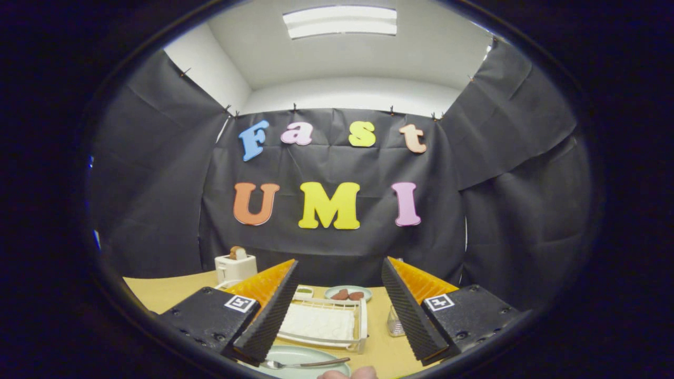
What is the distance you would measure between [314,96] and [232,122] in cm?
95.3

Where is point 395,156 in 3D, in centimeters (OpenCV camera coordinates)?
(37.5, -29.2, 112.1)

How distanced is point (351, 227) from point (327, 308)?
0.561m

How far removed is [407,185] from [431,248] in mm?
490

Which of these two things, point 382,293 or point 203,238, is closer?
point 382,293

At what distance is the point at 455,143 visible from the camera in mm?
1037

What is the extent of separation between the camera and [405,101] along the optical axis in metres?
1.466

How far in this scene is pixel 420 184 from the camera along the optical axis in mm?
1031

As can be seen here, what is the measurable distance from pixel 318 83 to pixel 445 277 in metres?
2.527

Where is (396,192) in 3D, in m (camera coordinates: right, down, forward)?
(0.342, -0.001, 1.023)

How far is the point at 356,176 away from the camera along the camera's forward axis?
107.0cm

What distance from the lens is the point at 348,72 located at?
5.321 ft

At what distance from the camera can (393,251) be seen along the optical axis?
907 mm

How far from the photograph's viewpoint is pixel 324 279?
0.840 m

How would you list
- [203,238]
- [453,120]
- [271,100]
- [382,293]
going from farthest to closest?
[271,100] → [453,120] → [203,238] → [382,293]

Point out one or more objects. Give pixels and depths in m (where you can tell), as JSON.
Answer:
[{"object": "white dish rack", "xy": [324, 323]}, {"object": "small plate", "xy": [348, 293], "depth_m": 0.619}, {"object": "toaster", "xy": [235, 267], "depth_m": 0.515}, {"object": "pale green plate", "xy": [295, 357]}]

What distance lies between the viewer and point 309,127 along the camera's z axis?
115.6cm

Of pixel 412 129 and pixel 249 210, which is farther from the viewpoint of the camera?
pixel 412 129
